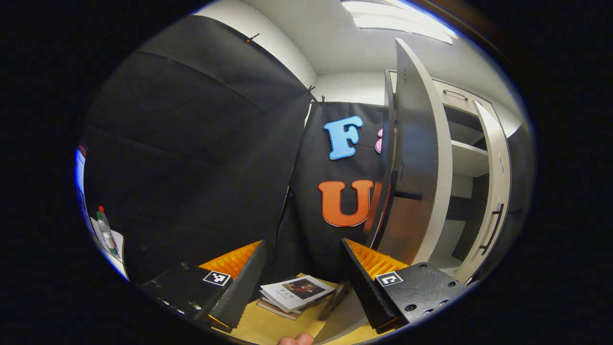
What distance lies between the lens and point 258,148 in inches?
28.45

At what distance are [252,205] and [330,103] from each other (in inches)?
40.09

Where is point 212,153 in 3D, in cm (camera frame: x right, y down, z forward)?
(-38.0, -10.1, 53.6)

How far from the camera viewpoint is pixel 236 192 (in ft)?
2.10

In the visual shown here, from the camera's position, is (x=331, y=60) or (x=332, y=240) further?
(x=331, y=60)

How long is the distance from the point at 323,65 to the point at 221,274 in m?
2.62

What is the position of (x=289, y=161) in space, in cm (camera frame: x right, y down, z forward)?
(-10.0, -9.7, 93.6)

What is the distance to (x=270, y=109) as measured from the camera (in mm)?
758

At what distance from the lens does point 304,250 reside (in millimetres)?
846

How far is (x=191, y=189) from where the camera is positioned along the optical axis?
0.47 m

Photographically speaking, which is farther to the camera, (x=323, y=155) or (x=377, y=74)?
(x=377, y=74)

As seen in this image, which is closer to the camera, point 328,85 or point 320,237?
point 320,237

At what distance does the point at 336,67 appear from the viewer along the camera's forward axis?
1.75 meters

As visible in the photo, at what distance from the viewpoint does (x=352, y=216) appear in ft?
2.74

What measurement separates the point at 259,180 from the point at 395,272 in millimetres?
745

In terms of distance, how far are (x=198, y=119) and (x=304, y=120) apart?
739 millimetres

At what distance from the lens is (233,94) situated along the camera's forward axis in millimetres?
550
